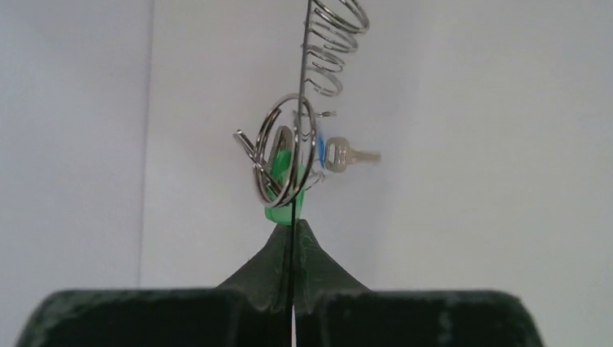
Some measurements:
- point (189, 33) depth value: 0.50 metres
- depth reading for point (391, 256): 0.31 metres
- distance point (242, 245) to point (56, 155): 0.32 metres
- depth order point (355, 193) vs point (56, 155) - farther: point (56, 155)
- measured depth of point (296, 4): 0.37 metres
- range to point (242, 245): 0.45 metres
